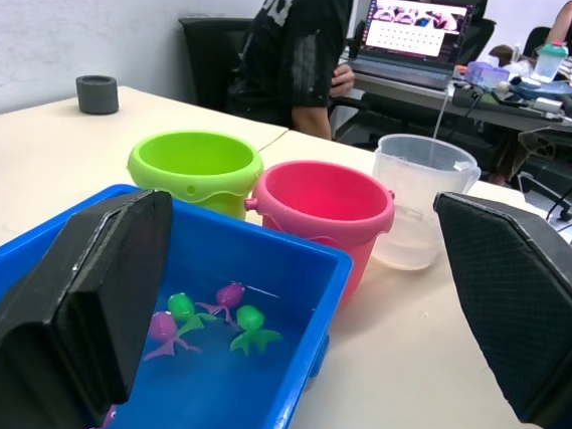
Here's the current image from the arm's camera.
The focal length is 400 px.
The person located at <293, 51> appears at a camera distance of ninety-four centimetres.
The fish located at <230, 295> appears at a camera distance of thirty centimetres.
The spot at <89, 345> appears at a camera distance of six centimetres.
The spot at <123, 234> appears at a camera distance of seven centimetres.
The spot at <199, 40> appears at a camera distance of ninety-seven centimetres.
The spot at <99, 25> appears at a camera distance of seventy-eight centimetres.
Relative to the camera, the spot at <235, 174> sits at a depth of thirty-five centimetres.
